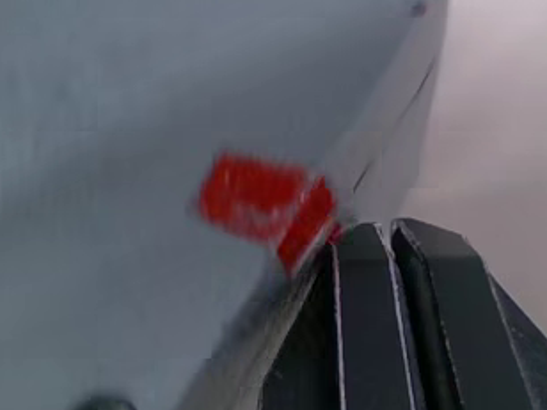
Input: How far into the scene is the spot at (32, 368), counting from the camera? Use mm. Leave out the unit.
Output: 69
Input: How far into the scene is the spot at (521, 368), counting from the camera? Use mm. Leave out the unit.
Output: 63
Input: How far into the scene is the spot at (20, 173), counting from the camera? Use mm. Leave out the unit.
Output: 78
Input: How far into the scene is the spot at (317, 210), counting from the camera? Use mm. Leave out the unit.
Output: 80
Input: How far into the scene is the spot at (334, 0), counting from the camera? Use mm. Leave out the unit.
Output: 87
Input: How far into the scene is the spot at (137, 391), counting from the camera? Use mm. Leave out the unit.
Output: 68
